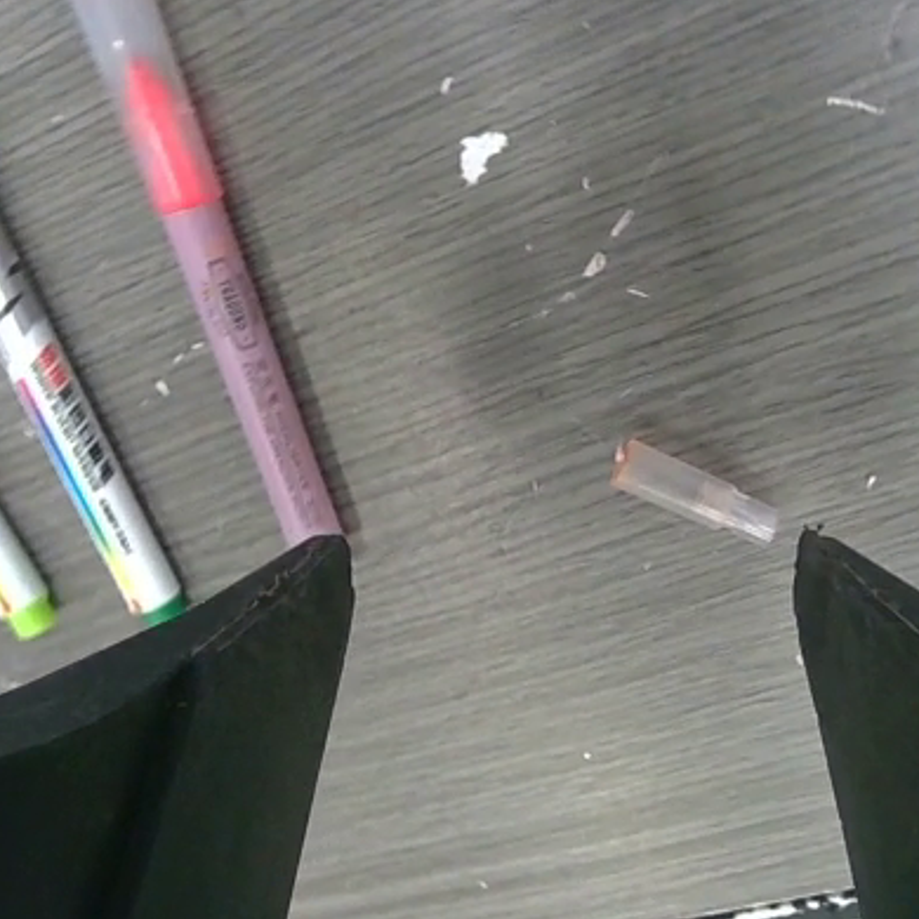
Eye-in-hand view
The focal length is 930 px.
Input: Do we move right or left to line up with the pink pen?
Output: Left
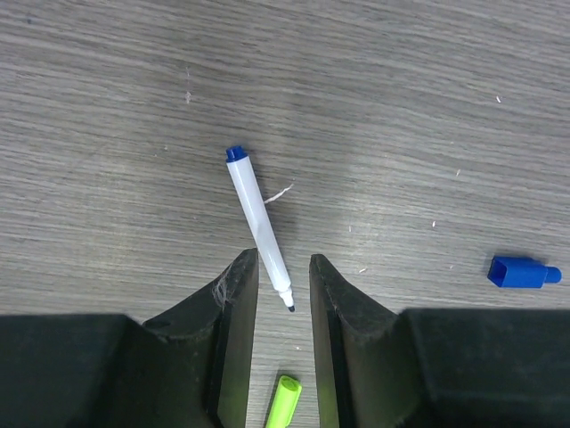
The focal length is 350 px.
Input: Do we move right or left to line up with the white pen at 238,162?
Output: Left
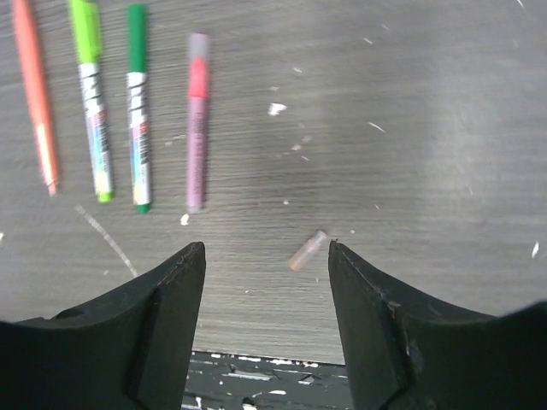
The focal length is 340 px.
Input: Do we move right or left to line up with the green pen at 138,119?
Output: Left
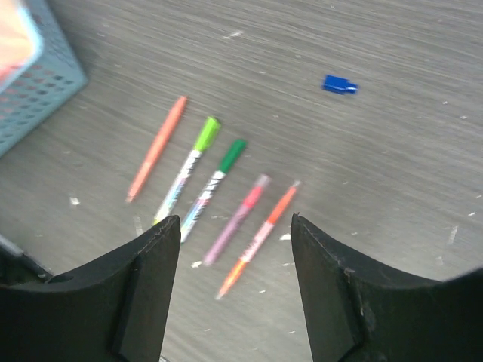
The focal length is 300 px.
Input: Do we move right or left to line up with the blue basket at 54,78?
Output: Left
